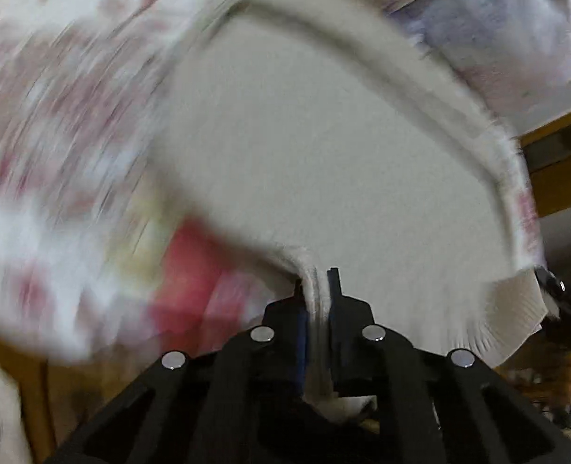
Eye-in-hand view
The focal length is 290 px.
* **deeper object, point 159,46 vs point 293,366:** Point 159,46
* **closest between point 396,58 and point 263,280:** Point 263,280
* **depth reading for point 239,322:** 5.3 in
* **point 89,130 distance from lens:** 4.5 in
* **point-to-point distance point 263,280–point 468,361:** 4.2 in
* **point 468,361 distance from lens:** 2.4 in
